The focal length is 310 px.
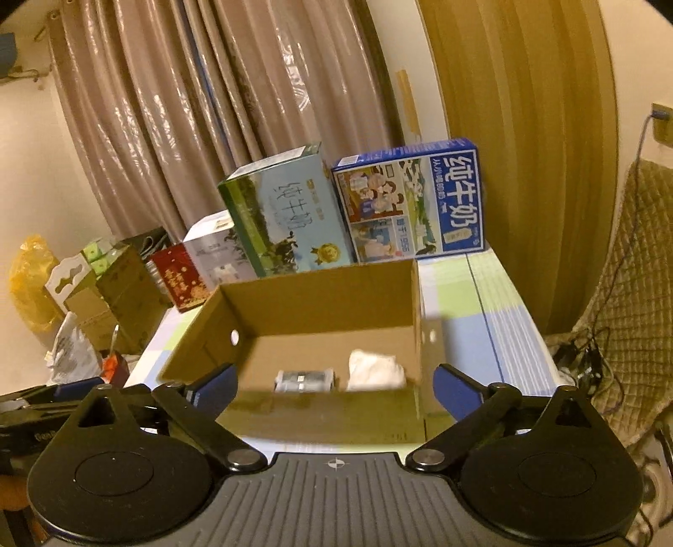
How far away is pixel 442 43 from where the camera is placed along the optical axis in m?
0.455

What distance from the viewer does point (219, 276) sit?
658 mm

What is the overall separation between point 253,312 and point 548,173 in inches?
28.30

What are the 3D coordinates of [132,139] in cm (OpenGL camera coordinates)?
(-106.8, 80.0, -126.0)

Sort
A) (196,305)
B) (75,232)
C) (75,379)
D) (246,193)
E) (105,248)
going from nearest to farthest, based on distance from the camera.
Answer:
(246,193), (196,305), (75,379), (105,248), (75,232)

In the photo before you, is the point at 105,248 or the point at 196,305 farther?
the point at 105,248

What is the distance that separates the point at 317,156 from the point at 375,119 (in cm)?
92.4

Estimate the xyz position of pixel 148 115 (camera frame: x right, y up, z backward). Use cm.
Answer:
(-94.4, 88.4, -120.1)

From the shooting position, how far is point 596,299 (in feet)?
2.139

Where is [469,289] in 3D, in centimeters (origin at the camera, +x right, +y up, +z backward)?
(24.0, 0.2, -52.5)

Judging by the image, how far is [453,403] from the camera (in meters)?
0.105

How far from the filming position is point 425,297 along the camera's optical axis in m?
0.543

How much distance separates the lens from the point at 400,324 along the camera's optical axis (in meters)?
0.497

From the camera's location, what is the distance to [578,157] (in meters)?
0.533

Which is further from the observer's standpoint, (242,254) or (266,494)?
(242,254)

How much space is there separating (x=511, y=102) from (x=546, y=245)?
0.385m

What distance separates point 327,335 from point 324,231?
19.9cm

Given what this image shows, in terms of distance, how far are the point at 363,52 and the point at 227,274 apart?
43.46 inches

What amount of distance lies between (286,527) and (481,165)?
716 millimetres

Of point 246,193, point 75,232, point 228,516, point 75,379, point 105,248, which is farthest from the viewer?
point 75,232

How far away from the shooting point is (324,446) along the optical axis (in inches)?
14.34

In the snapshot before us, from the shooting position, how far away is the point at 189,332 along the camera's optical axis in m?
0.427

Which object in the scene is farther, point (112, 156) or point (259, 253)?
point (112, 156)
